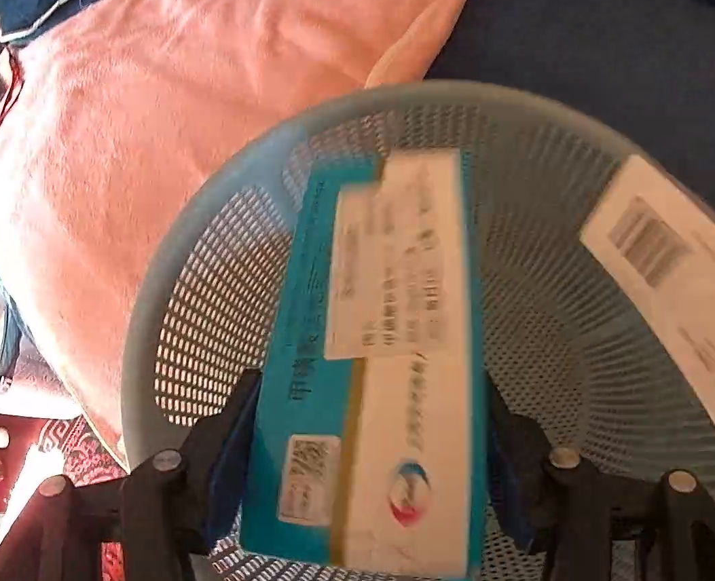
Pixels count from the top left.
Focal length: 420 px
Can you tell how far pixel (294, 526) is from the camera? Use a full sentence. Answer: The distance between the lens and pixel (294, 526) is 79 mm.
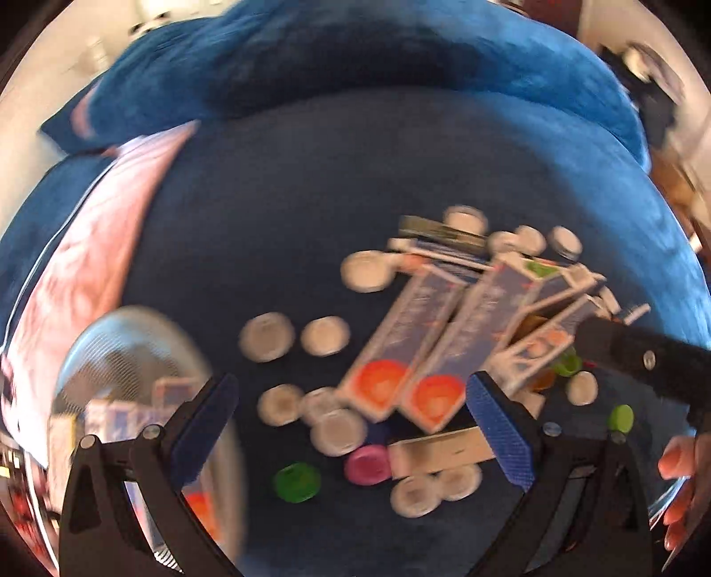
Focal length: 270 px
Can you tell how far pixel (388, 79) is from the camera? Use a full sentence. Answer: The distance between the lens and pixel (388, 79) is 422 mm.
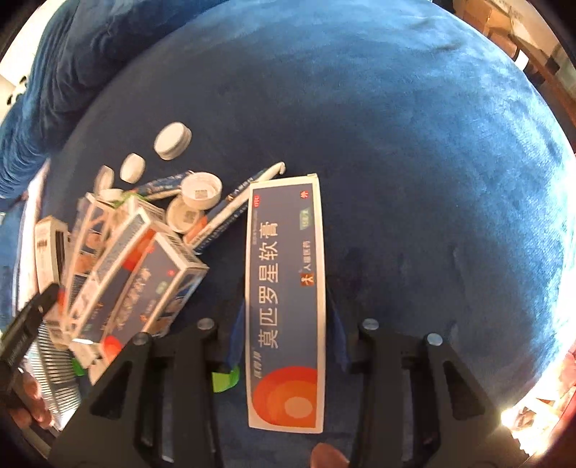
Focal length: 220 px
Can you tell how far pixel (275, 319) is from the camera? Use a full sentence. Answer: The distance between the lens and pixel (275, 319) is 98 mm.
